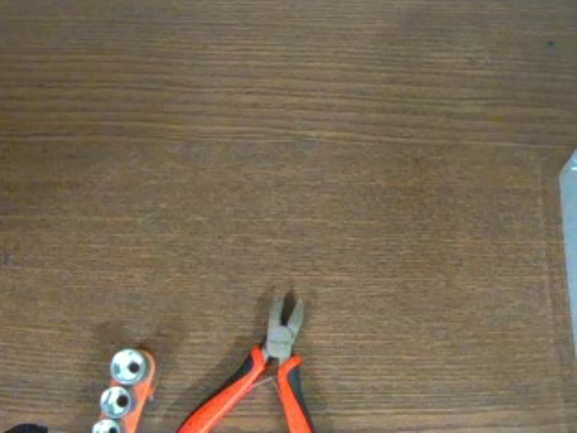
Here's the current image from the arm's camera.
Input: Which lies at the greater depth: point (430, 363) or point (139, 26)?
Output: Point (139, 26)
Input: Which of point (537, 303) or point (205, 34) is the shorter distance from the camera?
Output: Point (537, 303)
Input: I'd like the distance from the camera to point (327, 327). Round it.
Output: About 12 inches
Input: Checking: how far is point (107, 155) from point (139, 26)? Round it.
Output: About 3 inches
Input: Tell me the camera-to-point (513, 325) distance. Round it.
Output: About 11 inches
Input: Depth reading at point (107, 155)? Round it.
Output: About 13 inches
